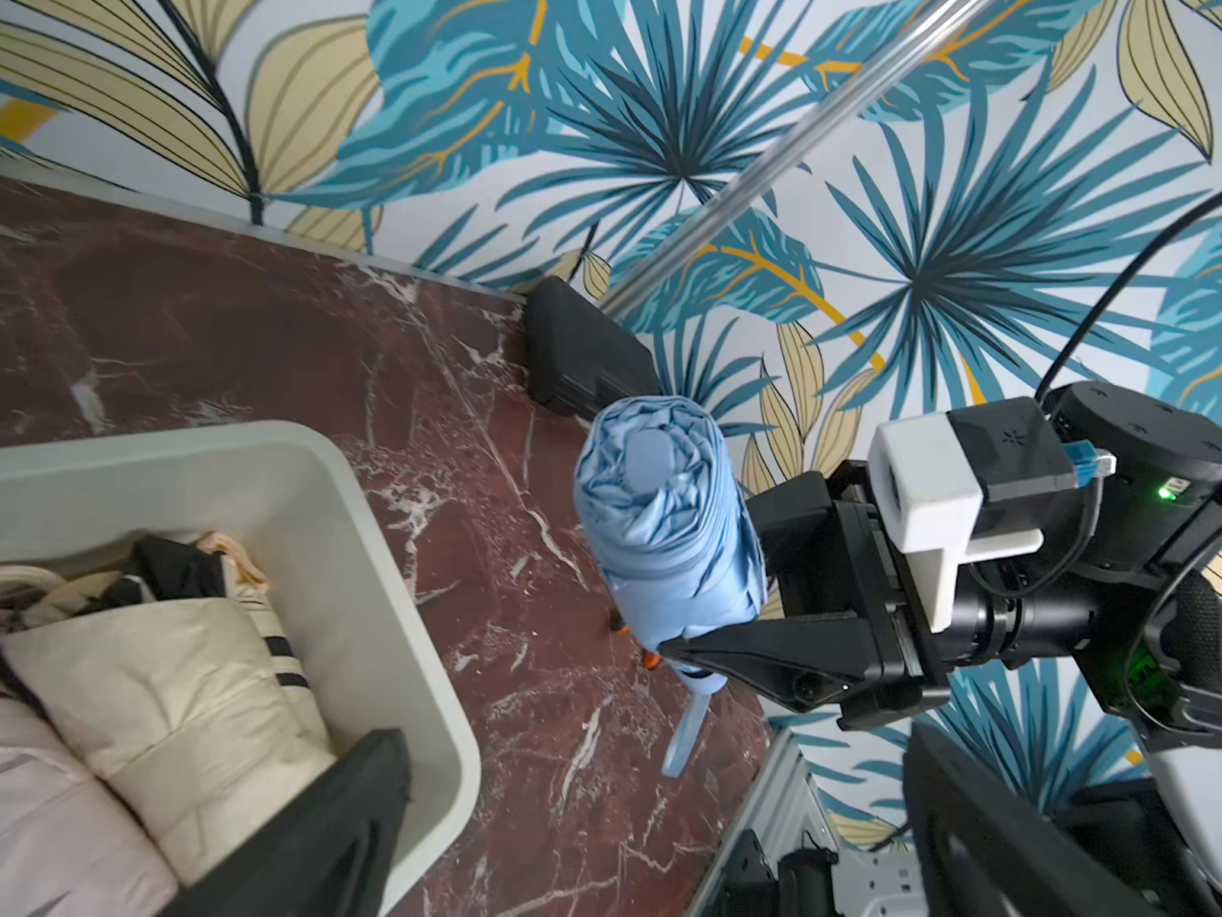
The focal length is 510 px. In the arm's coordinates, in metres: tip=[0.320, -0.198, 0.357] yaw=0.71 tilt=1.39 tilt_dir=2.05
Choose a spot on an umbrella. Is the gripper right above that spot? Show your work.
Umbrella: pixel (660, 524)
Spot straight below the gripper: below the picture
Gap right in the picture ≈ 0.009 m
Gap up in the picture ≈ 0.056 m
Picture right, in the arm's axes = (cos(yaw), sin(yaw)) = (cos(0.71), sin(0.71)) = (0.758, 0.652)
Picture up, in the arm's axes = (-sin(yaw), cos(yaw)) = (-0.652, 0.758)
Move = gap right · picture right + gap up · picture up = 0.009 · (0.758, 0.652) + 0.056 · (-0.652, 0.758) = (-0.030, 0.048) m
New position = tip + move = (0.320, -0.198) + (-0.030, 0.048) = (0.290, -0.150) m
Length of the move = √((-0.030)² + 0.048²) = 0.057 m
Lined up (within 0.02 m)? 0.057 ≥ 0.02, so no
